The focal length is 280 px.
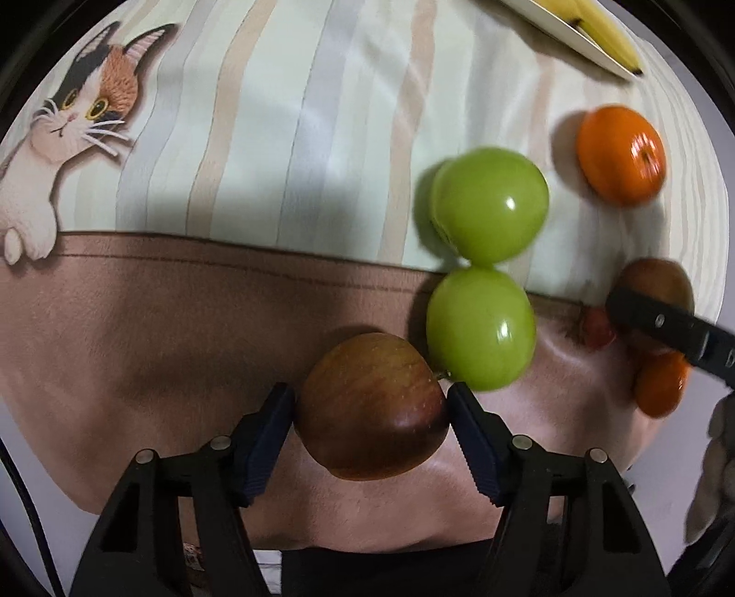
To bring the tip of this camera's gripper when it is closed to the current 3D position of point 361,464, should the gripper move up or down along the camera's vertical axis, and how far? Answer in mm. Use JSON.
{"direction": "down", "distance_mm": 20}

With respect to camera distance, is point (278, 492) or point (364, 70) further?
point (278, 492)

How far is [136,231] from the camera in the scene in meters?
0.089

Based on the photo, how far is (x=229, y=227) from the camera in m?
0.098

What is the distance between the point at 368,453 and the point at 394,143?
4.67 inches

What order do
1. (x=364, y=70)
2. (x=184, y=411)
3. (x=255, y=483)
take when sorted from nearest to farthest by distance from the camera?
(x=255, y=483) → (x=364, y=70) → (x=184, y=411)

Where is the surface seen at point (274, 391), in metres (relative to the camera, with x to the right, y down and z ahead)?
(-0.035, 0.030, 0.100)

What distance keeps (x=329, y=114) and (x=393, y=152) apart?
3.0cm

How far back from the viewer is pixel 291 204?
0.099 meters

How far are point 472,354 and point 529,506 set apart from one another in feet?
0.208

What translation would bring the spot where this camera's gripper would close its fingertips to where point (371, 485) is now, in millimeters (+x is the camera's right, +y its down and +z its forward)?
(2, 63, 8)

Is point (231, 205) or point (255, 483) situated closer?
point (255, 483)

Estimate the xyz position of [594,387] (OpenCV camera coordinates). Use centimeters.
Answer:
(15.4, 5.1, 14.2)

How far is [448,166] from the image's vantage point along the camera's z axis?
9.7 centimetres

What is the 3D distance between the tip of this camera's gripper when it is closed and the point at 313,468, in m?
0.056

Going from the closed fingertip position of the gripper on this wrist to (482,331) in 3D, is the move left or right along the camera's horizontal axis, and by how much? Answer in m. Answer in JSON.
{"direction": "right", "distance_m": 0.042}

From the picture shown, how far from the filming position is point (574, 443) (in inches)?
5.89

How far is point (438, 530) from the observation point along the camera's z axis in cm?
15.3

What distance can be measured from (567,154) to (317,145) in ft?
0.438

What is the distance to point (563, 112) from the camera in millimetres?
98

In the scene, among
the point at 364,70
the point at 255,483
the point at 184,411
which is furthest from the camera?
the point at 184,411

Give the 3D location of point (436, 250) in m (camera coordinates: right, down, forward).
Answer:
(0.030, -0.027, 0.119)

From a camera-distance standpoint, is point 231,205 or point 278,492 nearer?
point 231,205

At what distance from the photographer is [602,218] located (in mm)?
120

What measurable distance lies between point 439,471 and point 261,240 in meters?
0.147

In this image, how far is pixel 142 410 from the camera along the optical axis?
0.108 m

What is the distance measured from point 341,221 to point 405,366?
0.060 m
